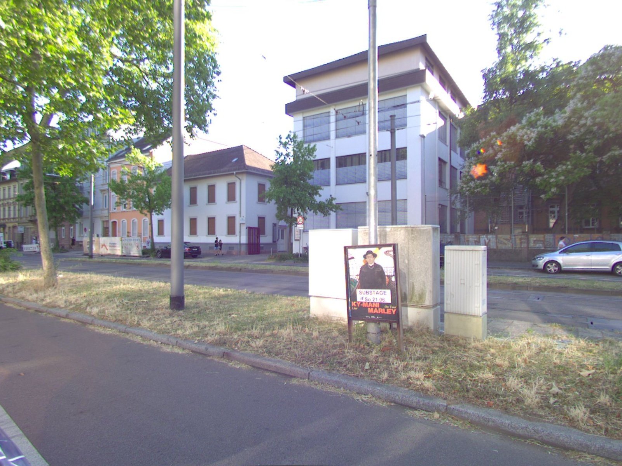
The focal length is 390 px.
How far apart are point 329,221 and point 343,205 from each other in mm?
1757

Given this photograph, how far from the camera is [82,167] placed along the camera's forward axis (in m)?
10.9

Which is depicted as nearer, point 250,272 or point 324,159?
point 250,272

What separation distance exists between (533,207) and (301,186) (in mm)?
26493

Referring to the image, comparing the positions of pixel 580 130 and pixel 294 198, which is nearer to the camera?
pixel 580 130

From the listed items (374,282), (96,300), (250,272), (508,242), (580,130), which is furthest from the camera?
(508,242)

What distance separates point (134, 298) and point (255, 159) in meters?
35.2

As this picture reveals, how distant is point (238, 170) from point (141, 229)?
17.0 meters

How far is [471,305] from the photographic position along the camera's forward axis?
30.7 ft

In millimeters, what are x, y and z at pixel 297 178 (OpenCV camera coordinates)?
(-1006, -3885, 28201)

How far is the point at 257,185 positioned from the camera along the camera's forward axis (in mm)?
38249

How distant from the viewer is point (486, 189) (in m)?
24.3

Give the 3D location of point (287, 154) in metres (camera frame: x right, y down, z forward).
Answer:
(-1.71, -5.59, 28.25)

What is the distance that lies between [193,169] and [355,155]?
21006 mm

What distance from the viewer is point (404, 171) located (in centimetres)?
2846

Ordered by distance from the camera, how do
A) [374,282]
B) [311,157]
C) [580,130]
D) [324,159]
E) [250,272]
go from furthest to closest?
[324,159] → [311,157] → [580,130] → [250,272] → [374,282]

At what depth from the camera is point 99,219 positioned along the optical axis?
50.7m

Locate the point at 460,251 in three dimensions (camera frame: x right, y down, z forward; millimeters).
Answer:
(1933, 228, 5155)

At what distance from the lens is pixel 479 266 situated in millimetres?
5002

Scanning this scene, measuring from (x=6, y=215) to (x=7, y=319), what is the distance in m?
80.3

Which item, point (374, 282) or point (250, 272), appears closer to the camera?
point (374, 282)

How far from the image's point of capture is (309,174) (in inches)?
1125

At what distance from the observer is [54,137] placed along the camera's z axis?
9939mm
